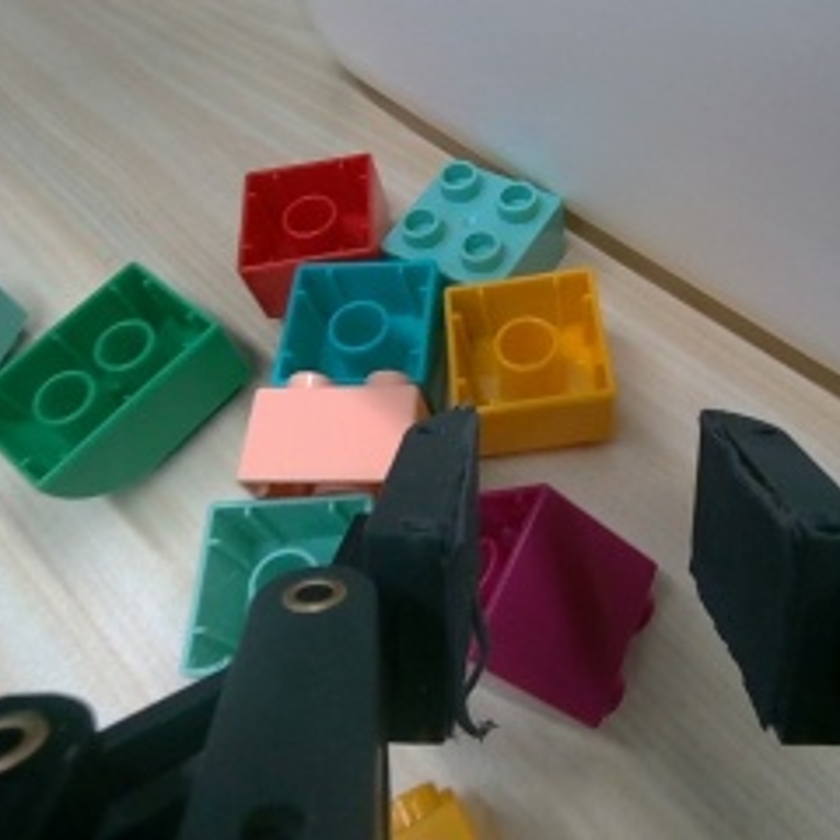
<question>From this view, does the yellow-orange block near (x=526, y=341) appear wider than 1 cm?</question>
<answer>Yes</answer>
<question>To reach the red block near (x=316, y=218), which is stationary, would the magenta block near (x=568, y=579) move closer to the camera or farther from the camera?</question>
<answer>Farther</answer>
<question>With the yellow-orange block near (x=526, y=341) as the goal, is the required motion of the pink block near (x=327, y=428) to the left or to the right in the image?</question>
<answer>Right</answer>
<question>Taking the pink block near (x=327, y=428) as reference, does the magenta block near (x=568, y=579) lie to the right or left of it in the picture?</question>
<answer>Right</answer>
